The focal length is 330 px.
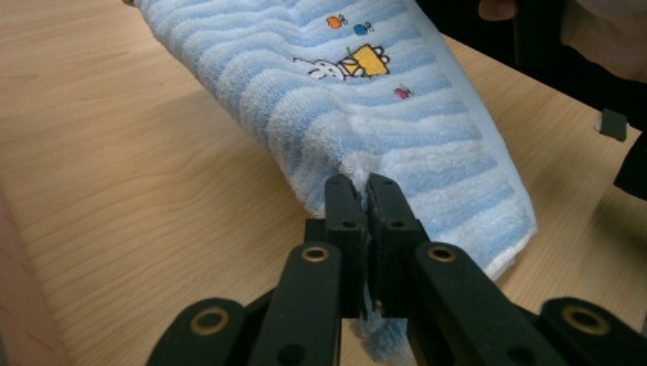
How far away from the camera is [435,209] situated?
15.0cm

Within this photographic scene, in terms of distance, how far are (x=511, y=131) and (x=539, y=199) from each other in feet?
0.24

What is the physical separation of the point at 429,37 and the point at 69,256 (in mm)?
233

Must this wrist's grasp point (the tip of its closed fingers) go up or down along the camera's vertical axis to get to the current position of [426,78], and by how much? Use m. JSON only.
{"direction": "up", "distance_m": 0.066}

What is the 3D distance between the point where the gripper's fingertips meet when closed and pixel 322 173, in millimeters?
20

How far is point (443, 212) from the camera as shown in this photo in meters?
0.15

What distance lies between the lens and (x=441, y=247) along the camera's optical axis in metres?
0.07

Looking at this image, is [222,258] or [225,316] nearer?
[225,316]

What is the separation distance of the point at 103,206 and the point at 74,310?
0.06 metres

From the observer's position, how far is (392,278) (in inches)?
3.19

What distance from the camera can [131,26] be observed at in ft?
1.08

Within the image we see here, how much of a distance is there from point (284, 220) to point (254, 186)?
0.03 m

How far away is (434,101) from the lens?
0.18 m

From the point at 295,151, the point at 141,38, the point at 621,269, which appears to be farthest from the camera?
the point at 141,38

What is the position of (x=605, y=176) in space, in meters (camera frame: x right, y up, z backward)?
(0.222, 0.006, -0.260)

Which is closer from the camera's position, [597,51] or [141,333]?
[141,333]

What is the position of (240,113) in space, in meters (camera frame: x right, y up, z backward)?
(-0.038, 0.032, -0.150)

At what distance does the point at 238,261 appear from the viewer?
179 mm

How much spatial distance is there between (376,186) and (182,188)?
0.486 feet

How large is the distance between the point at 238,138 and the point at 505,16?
192 mm

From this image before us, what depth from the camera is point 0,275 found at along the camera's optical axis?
0.13 m

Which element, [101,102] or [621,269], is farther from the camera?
[101,102]

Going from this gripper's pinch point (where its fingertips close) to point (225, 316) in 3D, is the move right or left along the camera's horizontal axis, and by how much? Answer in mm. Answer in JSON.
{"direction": "left", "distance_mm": 26}

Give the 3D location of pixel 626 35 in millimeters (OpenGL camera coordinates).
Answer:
(156, 76, -170)

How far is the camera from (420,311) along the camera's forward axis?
0.07m

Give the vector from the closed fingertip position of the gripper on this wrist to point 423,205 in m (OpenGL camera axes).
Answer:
(0.035, -0.002, -0.034)

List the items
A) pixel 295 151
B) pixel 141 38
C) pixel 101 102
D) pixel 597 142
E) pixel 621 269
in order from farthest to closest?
1. pixel 141 38
2. pixel 597 142
3. pixel 101 102
4. pixel 621 269
5. pixel 295 151
